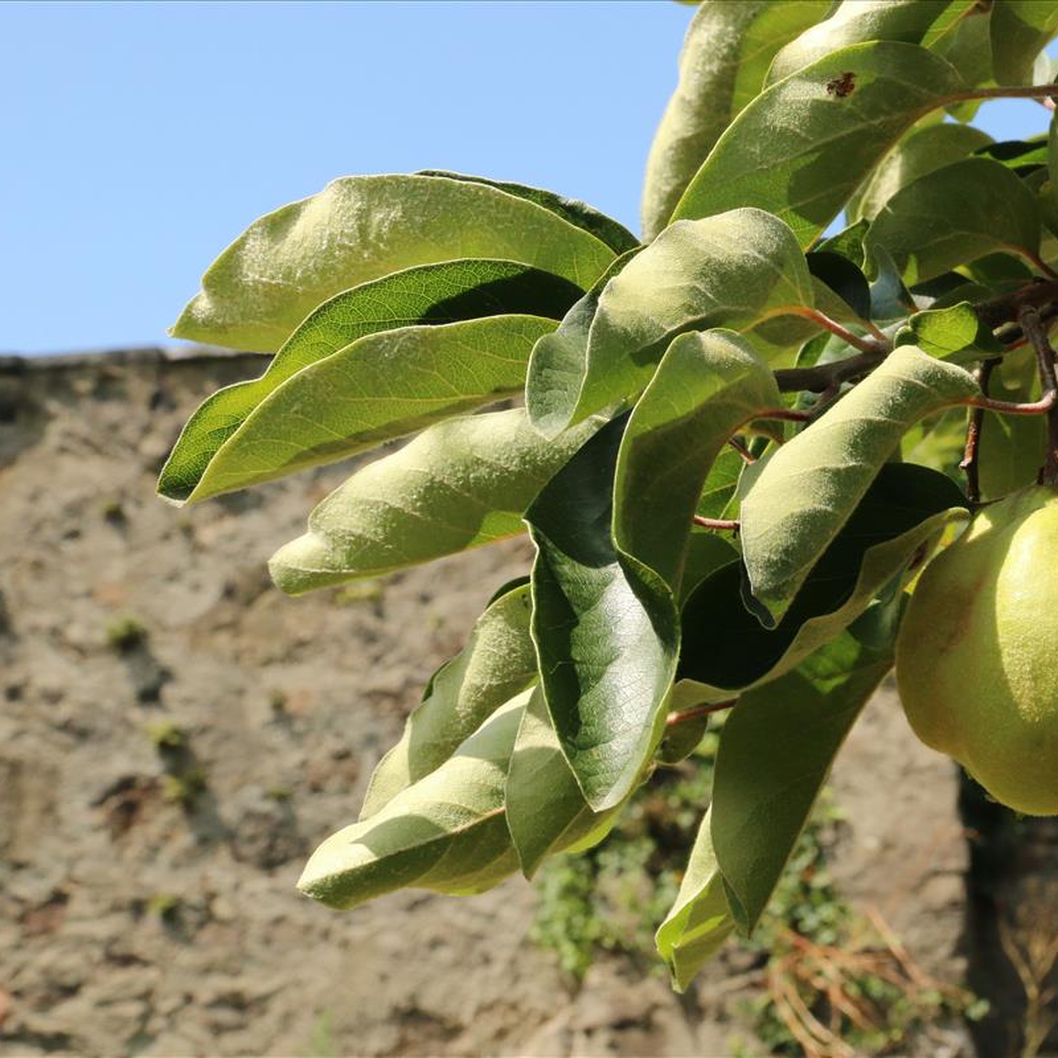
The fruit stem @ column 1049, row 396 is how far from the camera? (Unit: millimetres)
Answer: From where the picture was taken, the fruit stem @ column 1049, row 396 is about 616 mm away.
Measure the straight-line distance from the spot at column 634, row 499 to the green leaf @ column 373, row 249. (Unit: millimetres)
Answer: The actual distance between the spot at column 634, row 499 and the green leaf @ column 373, row 249 is close to 130 mm.
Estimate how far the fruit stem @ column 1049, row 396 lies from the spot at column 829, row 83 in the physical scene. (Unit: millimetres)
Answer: As the crow flies, the spot at column 829, row 83 to the fruit stem @ column 1049, row 396 is 112 mm.
